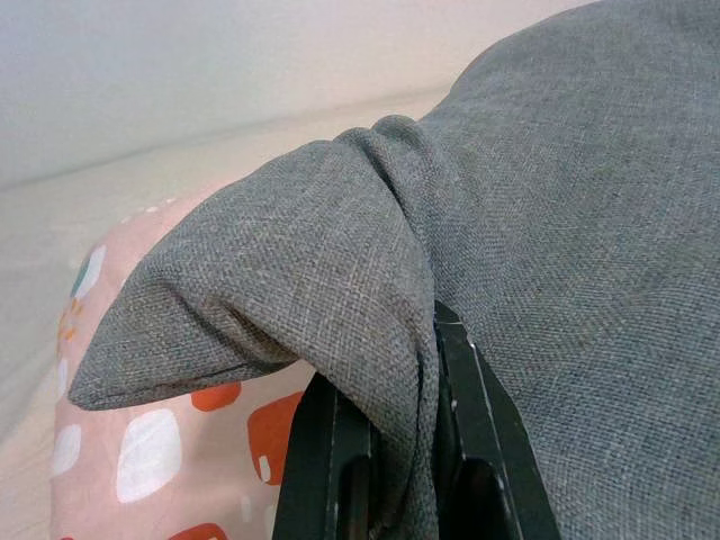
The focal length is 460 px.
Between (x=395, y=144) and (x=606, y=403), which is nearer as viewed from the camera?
(x=606, y=403)

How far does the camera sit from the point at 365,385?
66mm

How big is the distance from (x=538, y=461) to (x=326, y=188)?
6.4 cm

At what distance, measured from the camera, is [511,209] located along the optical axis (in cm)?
11.8

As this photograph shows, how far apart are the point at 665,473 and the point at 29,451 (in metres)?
0.564

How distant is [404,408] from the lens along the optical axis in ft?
0.224

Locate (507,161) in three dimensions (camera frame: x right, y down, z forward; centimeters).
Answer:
(3.9, -3.0, 12.7)

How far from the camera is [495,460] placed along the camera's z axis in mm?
64

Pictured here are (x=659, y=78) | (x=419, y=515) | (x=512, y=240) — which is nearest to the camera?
(x=419, y=515)

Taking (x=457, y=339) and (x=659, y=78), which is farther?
(x=659, y=78)

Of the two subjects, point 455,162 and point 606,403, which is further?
point 455,162

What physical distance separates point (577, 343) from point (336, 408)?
0.180 feet

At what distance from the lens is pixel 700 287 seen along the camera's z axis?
3.81 inches

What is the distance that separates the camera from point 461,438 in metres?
0.066

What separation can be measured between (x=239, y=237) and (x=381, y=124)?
63mm

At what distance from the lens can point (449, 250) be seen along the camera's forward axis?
0.109 m

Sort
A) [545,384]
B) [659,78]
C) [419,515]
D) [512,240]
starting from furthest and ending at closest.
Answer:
[659,78] > [512,240] > [545,384] > [419,515]

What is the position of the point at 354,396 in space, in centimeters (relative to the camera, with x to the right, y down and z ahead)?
(-0.2, 1.8, 6.7)

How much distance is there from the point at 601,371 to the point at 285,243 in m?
0.066

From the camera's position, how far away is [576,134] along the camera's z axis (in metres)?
0.134

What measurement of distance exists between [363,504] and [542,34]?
0.180 meters

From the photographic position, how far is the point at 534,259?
0.366 feet

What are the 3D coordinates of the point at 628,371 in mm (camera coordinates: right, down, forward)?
(51, 20, 89)
